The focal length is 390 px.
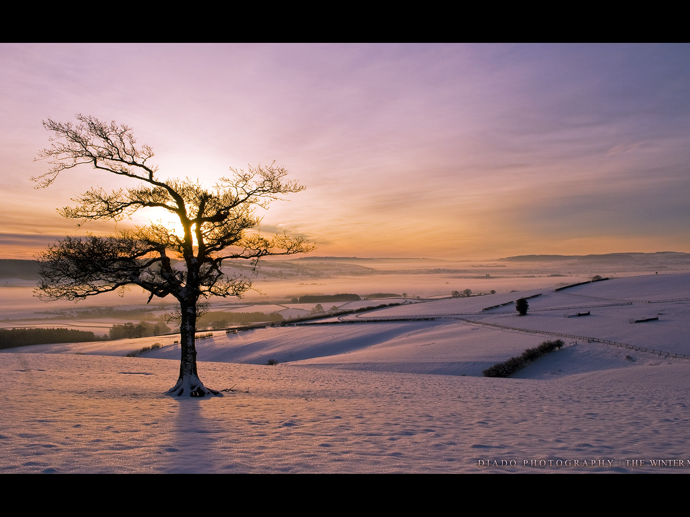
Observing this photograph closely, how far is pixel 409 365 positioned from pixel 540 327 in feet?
83.2

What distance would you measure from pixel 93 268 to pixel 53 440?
9.92 metres

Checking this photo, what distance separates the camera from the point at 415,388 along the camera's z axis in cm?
1910

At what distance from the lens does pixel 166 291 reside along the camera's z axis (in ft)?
55.3

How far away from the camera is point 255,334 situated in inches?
2237

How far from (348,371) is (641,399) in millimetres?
16231

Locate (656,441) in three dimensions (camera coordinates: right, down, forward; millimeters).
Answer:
(7636, 4485, 9533)

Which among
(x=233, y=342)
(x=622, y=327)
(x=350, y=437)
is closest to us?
(x=350, y=437)

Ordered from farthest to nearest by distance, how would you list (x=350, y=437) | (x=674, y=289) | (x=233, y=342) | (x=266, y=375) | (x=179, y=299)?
(x=674, y=289)
(x=233, y=342)
(x=266, y=375)
(x=179, y=299)
(x=350, y=437)

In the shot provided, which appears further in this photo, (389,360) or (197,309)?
(389,360)

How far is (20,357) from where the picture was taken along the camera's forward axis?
27320mm

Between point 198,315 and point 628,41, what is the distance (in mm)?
16861

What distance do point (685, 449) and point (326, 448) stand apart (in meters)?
8.25

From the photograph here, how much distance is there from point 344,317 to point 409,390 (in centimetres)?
5329

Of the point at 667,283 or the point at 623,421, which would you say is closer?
the point at 623,421

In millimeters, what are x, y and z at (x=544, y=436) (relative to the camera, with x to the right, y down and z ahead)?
(4976, 4445, 9701)

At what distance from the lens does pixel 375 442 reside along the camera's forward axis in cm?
868

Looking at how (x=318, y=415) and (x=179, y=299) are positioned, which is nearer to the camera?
(x=318, y=415)

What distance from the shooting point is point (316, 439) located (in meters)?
8.80

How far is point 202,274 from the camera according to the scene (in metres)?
17.7

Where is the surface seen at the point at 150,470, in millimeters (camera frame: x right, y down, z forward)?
(-3138, 3435, 6286)

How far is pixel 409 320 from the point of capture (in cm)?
5976

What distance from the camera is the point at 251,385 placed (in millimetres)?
19063
